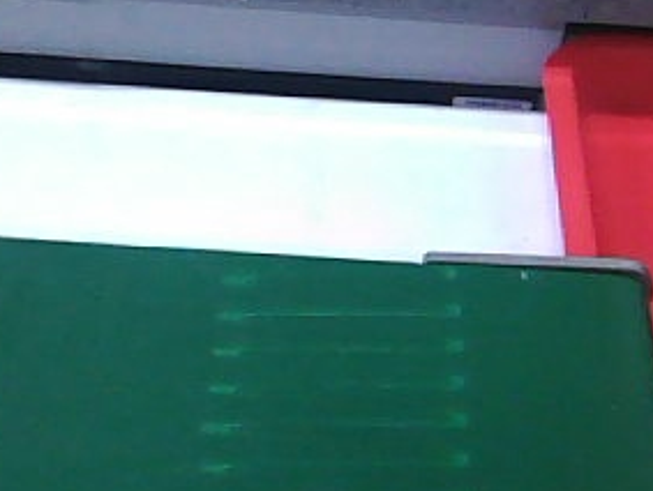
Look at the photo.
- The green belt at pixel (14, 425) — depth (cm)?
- 33.8 cm
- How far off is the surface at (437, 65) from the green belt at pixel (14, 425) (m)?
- 0.299 m
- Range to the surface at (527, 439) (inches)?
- 13.5 in
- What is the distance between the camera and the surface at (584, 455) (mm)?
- 339 mm
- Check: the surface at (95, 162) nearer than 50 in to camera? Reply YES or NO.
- YES
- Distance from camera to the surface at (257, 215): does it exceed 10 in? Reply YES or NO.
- YES
